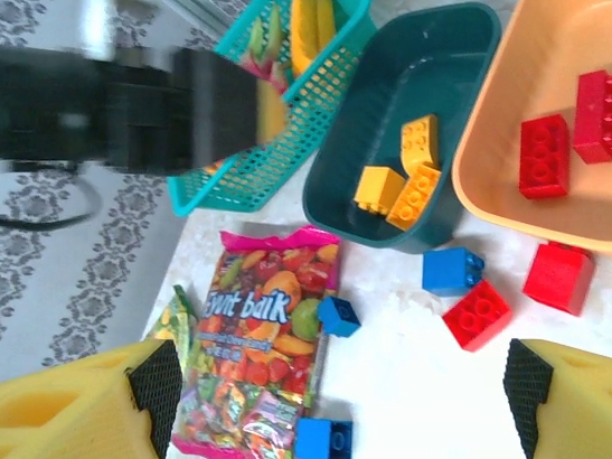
[INFO] the teal tray at pixel <424, 66> to the blue lego at pixel <454, 269> straight line: 25 cm
[INFO] object width the blue lego at pixel <454, 269>: 5 cm
[INFO] depth order the blue lego at pixel <454, 269> vs the teal tray at pixel <424, 66> - farther: the teal tray
